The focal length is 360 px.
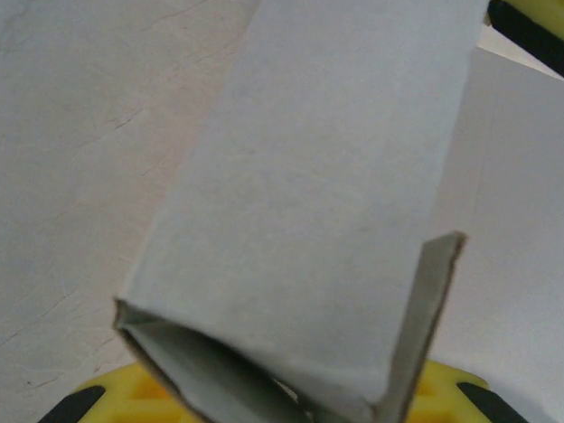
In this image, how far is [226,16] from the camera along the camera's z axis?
0.20 meters

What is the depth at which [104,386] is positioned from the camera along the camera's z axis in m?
0.06

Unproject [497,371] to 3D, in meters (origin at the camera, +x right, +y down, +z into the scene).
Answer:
(0.101, 0.075, 0.166)

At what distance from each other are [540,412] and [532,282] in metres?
0.06

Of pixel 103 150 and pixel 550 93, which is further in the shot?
pixel 550 93

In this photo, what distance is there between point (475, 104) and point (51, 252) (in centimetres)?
23.3

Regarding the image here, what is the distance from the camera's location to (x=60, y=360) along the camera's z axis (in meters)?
0.14

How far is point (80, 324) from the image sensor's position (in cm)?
14.4

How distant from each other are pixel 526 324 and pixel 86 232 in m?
0.21

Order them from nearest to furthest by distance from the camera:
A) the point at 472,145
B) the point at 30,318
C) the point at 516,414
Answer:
the point at 516,414
the point at 30,318
the point at 472,145

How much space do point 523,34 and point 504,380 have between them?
158 mm

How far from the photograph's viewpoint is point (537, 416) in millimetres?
164

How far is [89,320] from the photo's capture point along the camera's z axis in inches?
5.71

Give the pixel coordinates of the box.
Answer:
(317, 204)

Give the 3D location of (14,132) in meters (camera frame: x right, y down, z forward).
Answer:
(-0.124, -0.037, 0.160)

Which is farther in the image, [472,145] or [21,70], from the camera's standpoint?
[472,145]

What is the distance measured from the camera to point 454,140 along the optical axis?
0.20 metres

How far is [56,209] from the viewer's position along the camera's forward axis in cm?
15.4
